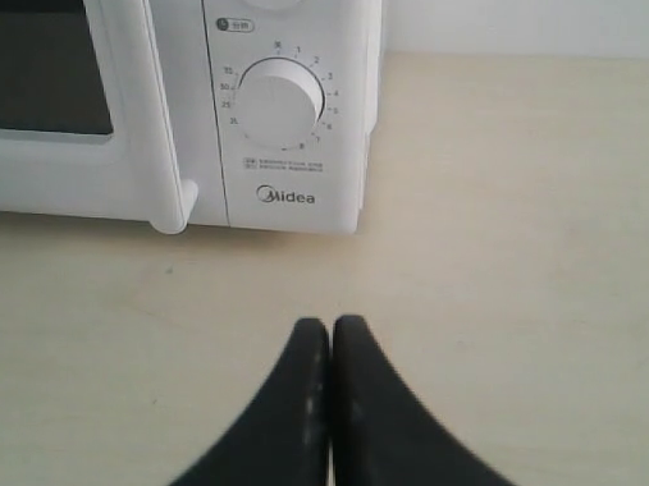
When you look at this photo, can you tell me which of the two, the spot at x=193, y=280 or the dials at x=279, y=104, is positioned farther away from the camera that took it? When the spot at x=193, y=280 and the dials at x=279, y=104 are compared by camera distance, the farther is the spot at x=193, y=280.
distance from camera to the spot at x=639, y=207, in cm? In this image, the depth of the spot at x=639, y=207 is roughly 43.7cm.
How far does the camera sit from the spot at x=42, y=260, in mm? The spot at x=42, y=260 lies at roughly 400mm from the camera.
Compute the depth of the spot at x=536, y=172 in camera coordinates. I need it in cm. From the viewpoint of this photo, the spot at x=536, y=172 is 47.2cm away.
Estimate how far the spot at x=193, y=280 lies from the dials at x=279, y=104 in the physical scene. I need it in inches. The estimated distance from the spot at x=193, y=280 to the dials at x=279, y=104 is 5.1in.
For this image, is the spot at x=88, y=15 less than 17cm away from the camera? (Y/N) N
